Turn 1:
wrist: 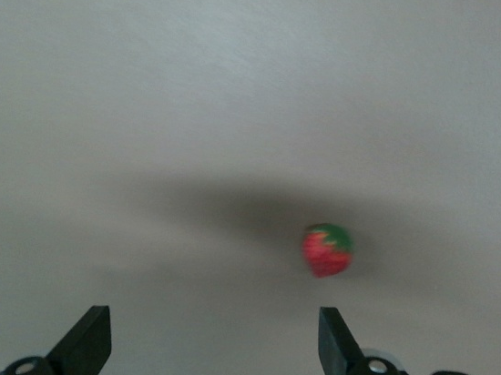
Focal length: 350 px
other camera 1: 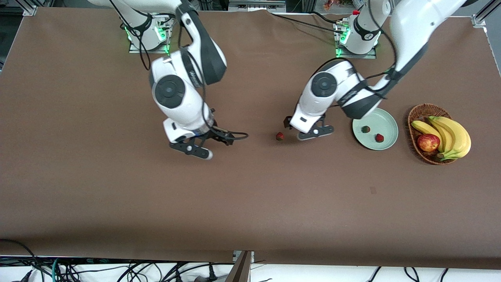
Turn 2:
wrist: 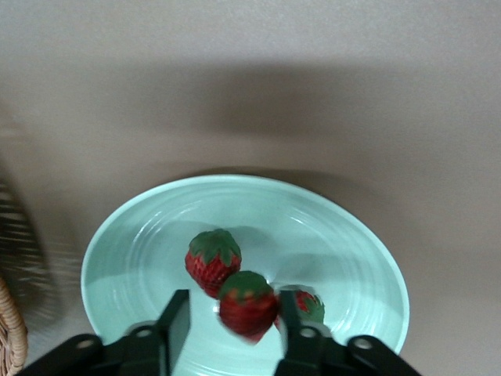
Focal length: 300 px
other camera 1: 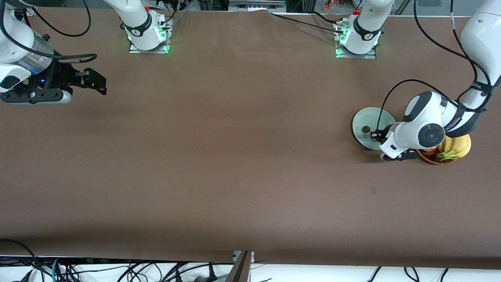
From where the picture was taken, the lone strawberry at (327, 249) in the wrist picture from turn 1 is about 22.6 cm away.
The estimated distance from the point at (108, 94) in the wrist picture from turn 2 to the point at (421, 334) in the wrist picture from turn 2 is 25.0 cm.
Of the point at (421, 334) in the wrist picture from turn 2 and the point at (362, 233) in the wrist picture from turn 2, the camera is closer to the point at (362, 233) in the wrist picture from turn 2.
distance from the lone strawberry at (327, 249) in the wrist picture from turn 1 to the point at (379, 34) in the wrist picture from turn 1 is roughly 13.7 cm
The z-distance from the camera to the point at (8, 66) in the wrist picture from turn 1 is 22.1 cm.
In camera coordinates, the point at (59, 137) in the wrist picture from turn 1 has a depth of 23.0 cm.
